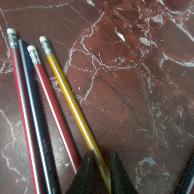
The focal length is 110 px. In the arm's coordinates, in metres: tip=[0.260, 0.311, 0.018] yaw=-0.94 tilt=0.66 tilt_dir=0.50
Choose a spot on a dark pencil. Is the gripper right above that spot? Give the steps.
Dark pencil: pixel (34, 94)
Going straight down, the gripper lands at: (101, 155)
Offset right in the picture ≈ -0.062 m
Offset up in the picture ≈ 0.052 m
Picture right, in the arm's axes = (cos(yaw), sin(yaw)) = (cos(-0.94), sin(-0.94)) = (0.590, -0.808)
Picture up, in the arm's axes = (-sin(yaw), cos(yaw)) = (0.808, 0.590)
Move = offset right · picture right + offset up · picture up = -0.062 · (0.590, -0.808) + 0.052 · (0.808, 0.590) = (0.005, 0.081) m
Goal = tip + move = (0.260, 0.311) + (0.005, 0.081) = (0.265, 0.392) m
Length of the move = √(0.005² + 0.081²) = 0.081 m
Lined up (within 0.02 m)? 0.081 ≥ 0.02, so no
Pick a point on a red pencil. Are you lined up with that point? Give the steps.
Red pencil: pixel (52, 101)
Going straight down, the gripper lands at: (101, 155)
Offset right in the picture ≈ -0.046 m
Offset up in the picture ≈ 0.046 m
Picture right, in the arm's axes = (cos(yaw), sin(yaw)) = (cos(-0.94), sin(-0.94)) = (0.590, -0.808)
Picture up, in the arm's axes = (-sin(yaw), cos(yaw)) = (0.808, 0.590)
Move = offset right · picture right + offset up · picture up = -0.046 · (0.590, -0.808) + 0.046 · (0.808, 0.590) = (0.010, 0.064) m
Goal = tip + move = (0.260, 0.311) + (0.010, 0.064) = (0.270, 0.375) m
Length of the move = √(0.010² + 0.064²) = 0.065 m
Lined up (within 0.02 m)? 0.065 ≥ 0.02, so no
